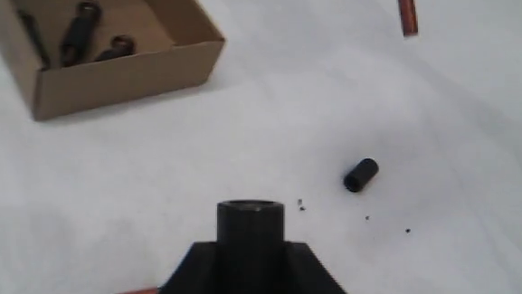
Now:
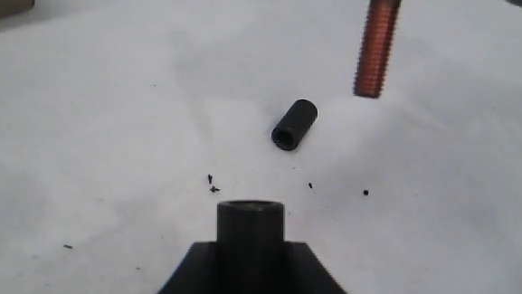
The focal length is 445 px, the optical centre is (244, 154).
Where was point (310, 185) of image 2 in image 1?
[367, 218]
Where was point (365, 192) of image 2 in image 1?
[407, 230]
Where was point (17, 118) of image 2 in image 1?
[195, 146]
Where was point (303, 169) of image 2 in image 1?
[364, 207]
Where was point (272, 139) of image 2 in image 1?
[344, 183]
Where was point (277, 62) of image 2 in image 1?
[353, 132]
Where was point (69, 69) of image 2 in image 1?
[223, 121]
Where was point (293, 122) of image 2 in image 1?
[359, 173]
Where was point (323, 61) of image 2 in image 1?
[387, 135]
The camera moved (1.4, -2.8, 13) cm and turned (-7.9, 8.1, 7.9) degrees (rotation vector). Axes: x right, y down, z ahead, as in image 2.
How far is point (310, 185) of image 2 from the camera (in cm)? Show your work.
Match in image 1: (367, 218)
Lens distortion: small
Without the rotation = (367, 218) rotated by (7.9, -8.1, -7.9) degrees = (304, 143)
Shift in y = 143 − 185 = -42 px
Pixels from centre = 143 − 154 = -11 px
Depth = (focal length × move down − pixels from centre × move ahead) / shift = (445 × (-2.8) − (-11) × 13) / (-42) = (-1246 − (-143)) / (-42) = -1103 / (-42) = 26.3 cm
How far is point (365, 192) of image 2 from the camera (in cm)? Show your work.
Match in image 1: (407, 230)
Lens distortion: small
Without the rotation = (407, 230) rotated by (7.9, -8.1, -7.9) degrees = (342, 149)
Shift in y = 149 − 192 = -43 px
Pixels from centre = 149 − 154 = -5 px
Depth = (focal length × move down − pixels from centre × move ahead) / shift = (445 × (-2.8) − (-5) × 13) / (-43) = (-1246 − (-65)) / (-43) = -1181 / (-43) = 27.5 cm
